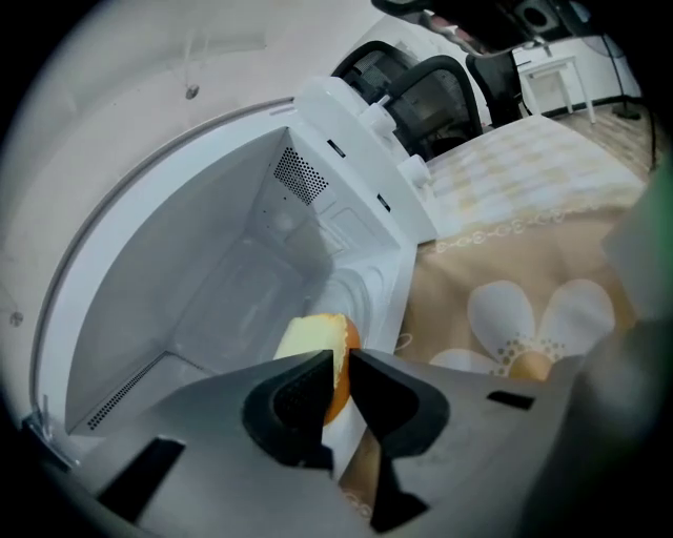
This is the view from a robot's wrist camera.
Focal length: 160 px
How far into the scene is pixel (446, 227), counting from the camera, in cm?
Its depth is about 21.1 centimeters.

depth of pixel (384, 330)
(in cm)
Roughly 13.9 centimeters from the viewpoint.

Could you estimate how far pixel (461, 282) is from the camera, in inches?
It's about 5.9 inches away.

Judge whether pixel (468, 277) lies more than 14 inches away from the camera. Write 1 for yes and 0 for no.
0

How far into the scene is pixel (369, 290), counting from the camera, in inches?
Somewhere near 7.2 inches.

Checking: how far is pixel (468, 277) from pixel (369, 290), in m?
0.113 meters

